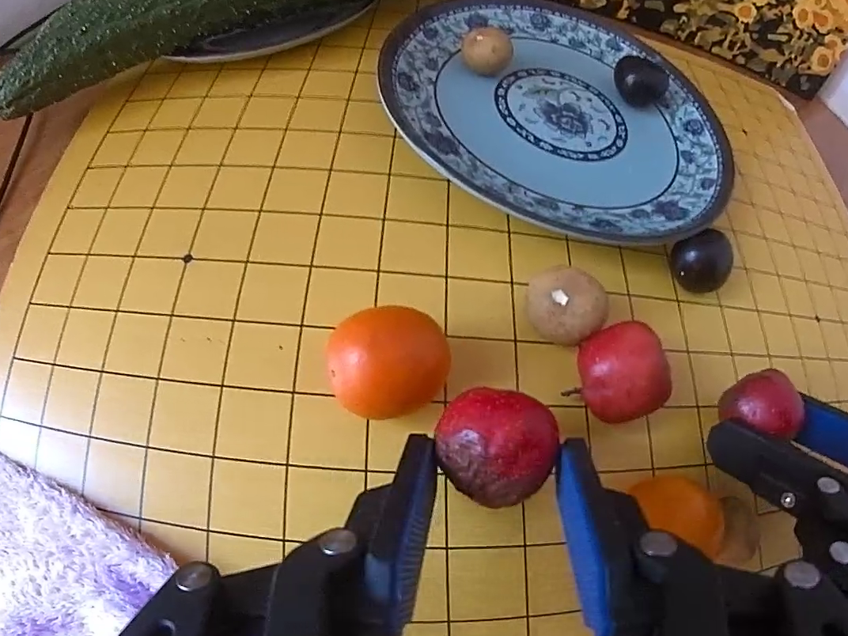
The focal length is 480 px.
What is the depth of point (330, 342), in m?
0.12
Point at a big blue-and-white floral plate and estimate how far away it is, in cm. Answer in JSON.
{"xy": [544, 141], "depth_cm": 20.3}
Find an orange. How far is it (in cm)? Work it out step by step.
Location: (386, 354)
Edge pixels: (328, 371), (449, 352)
Span in the image = √((449 - 328)² + (371 - 352)²) = 122 px
True span ≈ 3.3 cm
Distance from the camera = focal length · true span / span in the image = 480 · 3.3 / 122 = 13.0 cm
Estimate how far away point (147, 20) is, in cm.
13.6
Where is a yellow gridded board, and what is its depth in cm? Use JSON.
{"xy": [215, 215], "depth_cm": 15.5}
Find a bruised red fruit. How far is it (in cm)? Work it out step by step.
Location: (496, 437)
Edge pixels: (442, 416), (549, 474)
Span in the image = √((549 - 442)² + (474 - 416)²) = 122 px
True span ≈ 2.9 cm
Distance from the camera = focal length · true span / span in the image = 480 · 2.9 / 122 = 11.4 cm
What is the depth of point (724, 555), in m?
0.13
